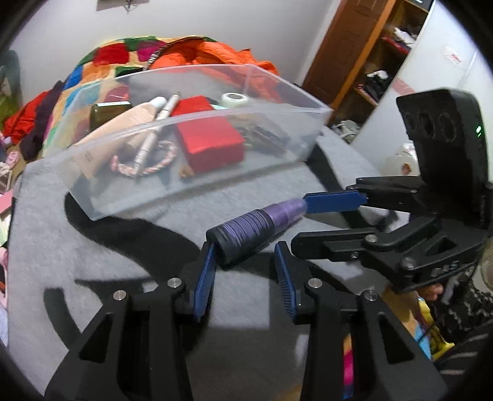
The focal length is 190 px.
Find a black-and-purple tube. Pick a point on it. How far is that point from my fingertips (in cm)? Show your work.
Where the fingertips would meet: at (246, 248), depth ≈ 13.1 cm
Black-and-purple tube: at (237, 237), depth ≈ 11.7 cm
Ahead = object depth - fingertip depth = 11.7 - 13.1 = -1.4 cm
Right of the fingertips ≈ -0.6 cm
Down from the fingertips ≈ -1.1 cm
Distance = √(ahead² + right² + down²) = √((-1.4)² + (-0.6)² + (-1.1)²) = 1.9 cm
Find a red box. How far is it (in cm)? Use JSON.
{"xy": [211, 142], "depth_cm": 13.6}
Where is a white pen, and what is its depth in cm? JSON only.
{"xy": [149, 142], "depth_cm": 10.5}
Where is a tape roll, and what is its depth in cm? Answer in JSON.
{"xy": [230, 101], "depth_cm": 24.4}
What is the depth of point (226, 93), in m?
0.26
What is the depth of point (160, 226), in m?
0.14
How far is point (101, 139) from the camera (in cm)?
8.2
